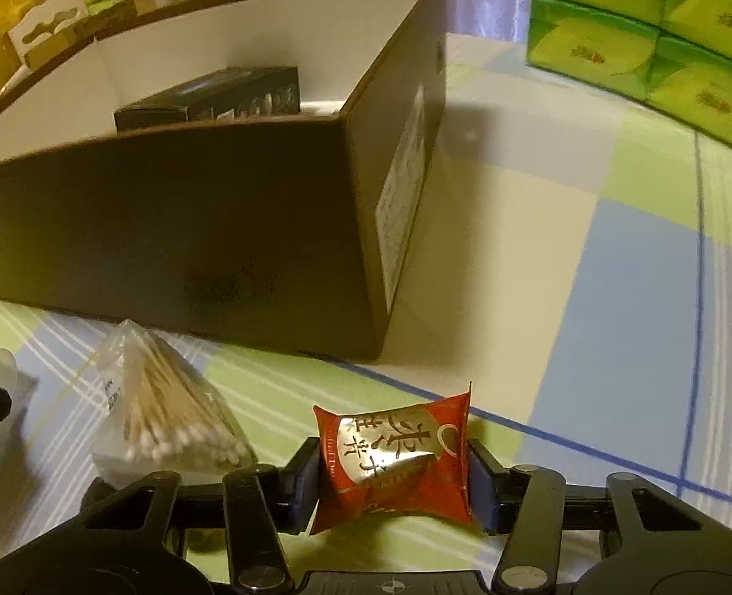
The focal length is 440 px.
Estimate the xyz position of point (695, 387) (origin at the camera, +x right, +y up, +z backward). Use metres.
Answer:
(0.156, -0.039, -0.167)

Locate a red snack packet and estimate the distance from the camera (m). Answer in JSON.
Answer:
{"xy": [397, 457], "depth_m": 0.121}

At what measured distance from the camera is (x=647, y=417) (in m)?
0.16

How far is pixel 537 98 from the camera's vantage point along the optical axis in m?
0.35

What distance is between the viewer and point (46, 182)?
0.14 metres

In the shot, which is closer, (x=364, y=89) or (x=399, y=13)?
(x=364, y=89)

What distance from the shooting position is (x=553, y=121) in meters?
0.32

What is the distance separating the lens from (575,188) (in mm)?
264

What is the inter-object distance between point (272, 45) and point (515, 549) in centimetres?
37.8

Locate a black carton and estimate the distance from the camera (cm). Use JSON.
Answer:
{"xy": [209, 98], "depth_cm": 25.4}

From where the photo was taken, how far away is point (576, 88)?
0.36 meters

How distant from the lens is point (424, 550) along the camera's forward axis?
0.470 feet

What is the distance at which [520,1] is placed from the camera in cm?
103.3

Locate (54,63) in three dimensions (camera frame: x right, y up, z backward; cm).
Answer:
(-28.9, 22.4, -29.7)

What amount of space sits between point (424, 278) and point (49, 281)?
0.21m

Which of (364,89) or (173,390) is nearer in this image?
(364,89)

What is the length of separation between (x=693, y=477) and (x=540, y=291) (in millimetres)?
118

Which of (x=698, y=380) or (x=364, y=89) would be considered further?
(x=698, y=380)

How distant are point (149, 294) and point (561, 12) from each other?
1.388ft
